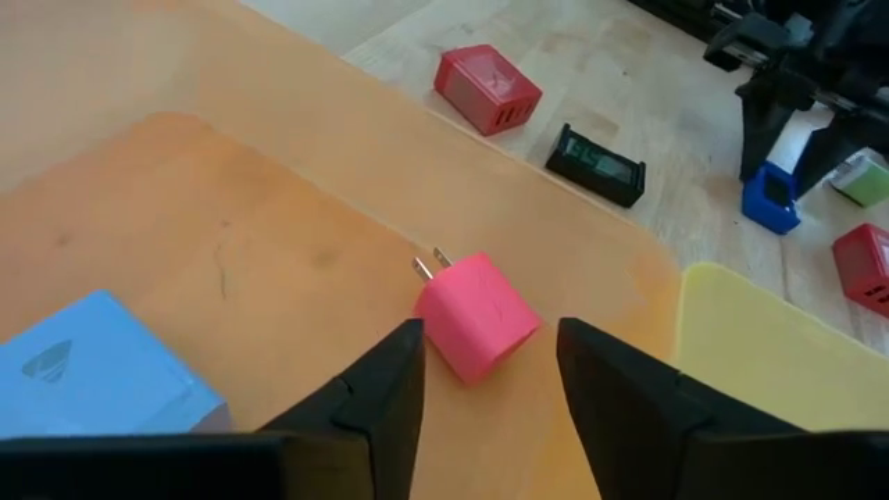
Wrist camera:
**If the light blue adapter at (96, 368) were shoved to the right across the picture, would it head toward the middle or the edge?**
the middle

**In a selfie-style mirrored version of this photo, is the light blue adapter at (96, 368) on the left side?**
no

